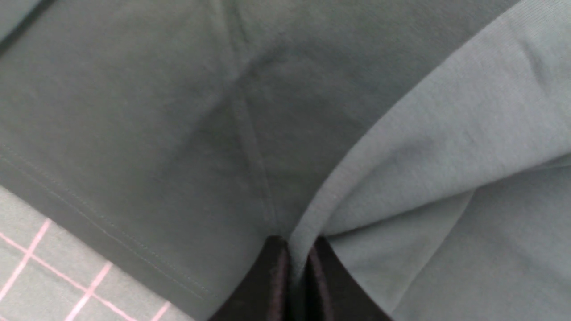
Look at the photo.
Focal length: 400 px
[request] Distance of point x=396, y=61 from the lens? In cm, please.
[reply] 17.1cm.
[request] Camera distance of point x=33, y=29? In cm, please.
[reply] 18.2cm.
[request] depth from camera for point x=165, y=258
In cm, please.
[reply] 21.3cm.
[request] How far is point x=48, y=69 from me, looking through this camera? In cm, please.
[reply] 18.8cm.
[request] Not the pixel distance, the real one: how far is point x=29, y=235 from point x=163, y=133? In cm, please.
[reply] 9.9cm.
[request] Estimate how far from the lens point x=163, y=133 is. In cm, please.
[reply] 19.2cm.
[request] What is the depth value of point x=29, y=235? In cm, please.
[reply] 21.8cm.
